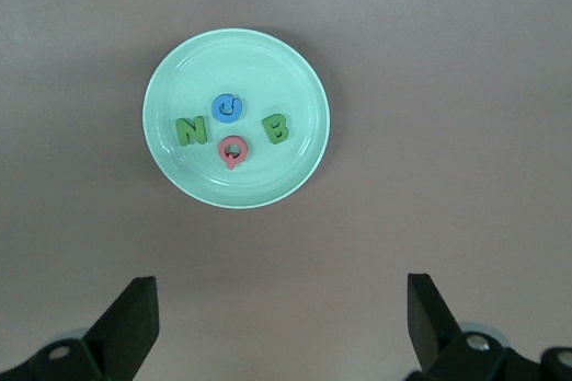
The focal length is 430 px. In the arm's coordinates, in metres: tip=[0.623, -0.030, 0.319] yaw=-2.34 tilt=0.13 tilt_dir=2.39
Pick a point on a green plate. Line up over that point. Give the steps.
Green plate: at (275, 107)
Going straight down, the gripper lands at: (296, 113)
Error right in the image ≈ -0.023 m
Error up in the image ≈ 0.006 m
Image right, in the arm's axes = (cos(yaw), sin(yaw)) = (cos(-2.34), sin(-2.34)) = (-0.696, -0.718)
Image up, in the arm's axes = (-sin(yaw), cos(yaw)) = (0.718, -0.696)
Move = error right × image right + error up × image up = -0.023 × (-0.696, -0.718) + 0.006 × (0.718, -0.696) = (0.020, 0.012) m
New position = tip + move = (0.623, -0.030) + (0.020, 0.012) = (0.643, -0.018) m
Distance to move = √(0.020² + 0.012²) = 0.023 m
Lined up already (within 0.02 m)? 0.023 ≥ 0.02, so no
